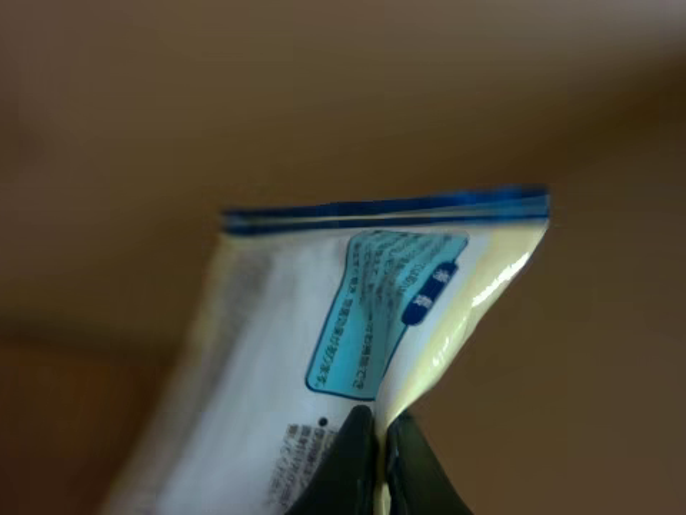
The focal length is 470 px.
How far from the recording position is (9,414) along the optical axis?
11.88 inches

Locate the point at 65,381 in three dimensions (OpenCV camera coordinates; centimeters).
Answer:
(-19.9, 8.9, 34.8)

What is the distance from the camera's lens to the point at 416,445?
0.238 ft

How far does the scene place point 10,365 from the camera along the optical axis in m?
0.32

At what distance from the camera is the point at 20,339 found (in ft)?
1.10

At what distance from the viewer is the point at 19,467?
289mm

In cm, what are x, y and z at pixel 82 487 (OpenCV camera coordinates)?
(-17.0, 15.0, 31.6)

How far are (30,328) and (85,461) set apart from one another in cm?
9.8

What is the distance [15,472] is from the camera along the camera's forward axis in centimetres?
28.5

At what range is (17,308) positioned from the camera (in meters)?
0.31

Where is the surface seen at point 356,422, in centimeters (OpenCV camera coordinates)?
(0.3, 2.9, 8.2)

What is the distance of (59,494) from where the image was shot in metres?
0.30

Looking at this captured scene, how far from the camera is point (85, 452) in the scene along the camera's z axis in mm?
331
